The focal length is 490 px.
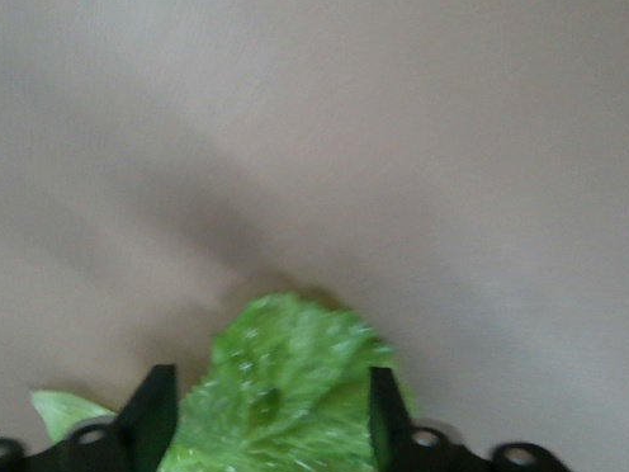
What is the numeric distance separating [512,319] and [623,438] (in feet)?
0.296

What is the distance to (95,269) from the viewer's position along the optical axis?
208mm

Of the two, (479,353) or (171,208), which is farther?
(479,353)

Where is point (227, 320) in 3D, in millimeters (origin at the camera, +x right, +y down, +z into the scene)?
(-39, 37, 219)

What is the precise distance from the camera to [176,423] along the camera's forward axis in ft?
0.513

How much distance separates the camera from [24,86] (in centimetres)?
19.1

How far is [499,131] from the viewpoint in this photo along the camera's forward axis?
0.704 ft

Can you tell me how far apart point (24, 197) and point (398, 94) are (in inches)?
6.39

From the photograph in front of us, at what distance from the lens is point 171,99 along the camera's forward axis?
0.649 ft

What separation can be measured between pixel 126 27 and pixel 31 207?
0.275ft

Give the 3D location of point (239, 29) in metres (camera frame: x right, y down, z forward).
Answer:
(-0.031, -0.083, 0.195)

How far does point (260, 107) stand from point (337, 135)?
0.034m

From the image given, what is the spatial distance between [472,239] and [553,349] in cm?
7.0

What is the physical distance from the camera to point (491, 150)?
8.49 inches

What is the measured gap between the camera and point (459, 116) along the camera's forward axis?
0.694ft

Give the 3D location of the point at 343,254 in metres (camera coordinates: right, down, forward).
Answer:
(0.012, 0.008, 0.218)

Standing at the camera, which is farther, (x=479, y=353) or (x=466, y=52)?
(x=479, y=353)

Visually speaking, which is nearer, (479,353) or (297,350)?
(297,350)

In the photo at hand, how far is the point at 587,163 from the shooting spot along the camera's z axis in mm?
221

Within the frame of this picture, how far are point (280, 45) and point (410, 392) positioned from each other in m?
0.165

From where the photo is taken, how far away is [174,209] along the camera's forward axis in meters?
0.207
